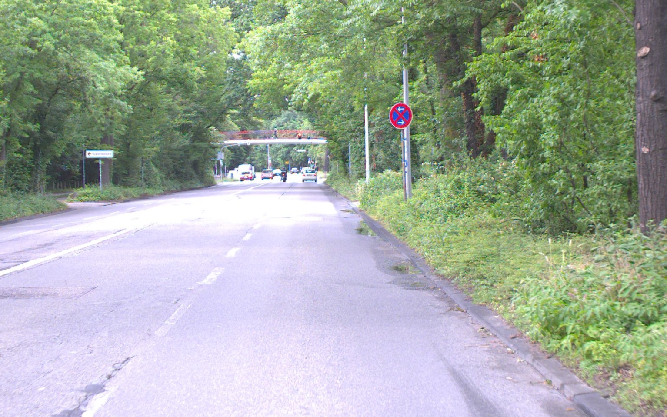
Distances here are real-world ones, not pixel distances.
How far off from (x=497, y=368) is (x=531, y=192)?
10.2 metres

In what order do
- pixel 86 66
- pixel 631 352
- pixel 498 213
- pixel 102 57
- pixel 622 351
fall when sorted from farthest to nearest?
pixel 86 66
pixel 102 57
pixel 498 213
pixel 622 351
pixel 631 352

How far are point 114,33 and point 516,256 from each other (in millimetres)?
40644

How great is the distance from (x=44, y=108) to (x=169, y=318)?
48.3m

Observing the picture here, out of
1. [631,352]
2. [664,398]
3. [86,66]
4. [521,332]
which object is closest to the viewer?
[664,398]

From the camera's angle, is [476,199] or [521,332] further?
[476,199]

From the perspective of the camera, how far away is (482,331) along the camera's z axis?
13.7 m

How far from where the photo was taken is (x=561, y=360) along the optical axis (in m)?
11.0

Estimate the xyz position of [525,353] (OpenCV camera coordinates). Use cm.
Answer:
(153, 115, 1188)

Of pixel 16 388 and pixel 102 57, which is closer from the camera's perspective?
pixel 16 388

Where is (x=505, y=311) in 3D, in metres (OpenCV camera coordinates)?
(1.68, 1.00, 14.59)

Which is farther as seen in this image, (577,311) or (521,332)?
(521,332)

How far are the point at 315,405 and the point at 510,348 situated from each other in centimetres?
333

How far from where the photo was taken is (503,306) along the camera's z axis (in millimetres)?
15129

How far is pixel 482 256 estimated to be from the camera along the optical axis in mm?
18339

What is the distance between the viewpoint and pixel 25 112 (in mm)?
56159

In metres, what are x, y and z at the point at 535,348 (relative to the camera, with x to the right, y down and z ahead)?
(1.61, 1.11, 11.91)

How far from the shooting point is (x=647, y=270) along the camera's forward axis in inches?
414

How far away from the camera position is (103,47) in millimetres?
58659

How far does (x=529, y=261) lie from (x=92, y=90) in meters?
47.5

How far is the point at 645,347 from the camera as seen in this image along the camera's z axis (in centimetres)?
907

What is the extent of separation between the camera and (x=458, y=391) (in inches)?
397

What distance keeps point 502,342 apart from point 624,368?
331 centimetres
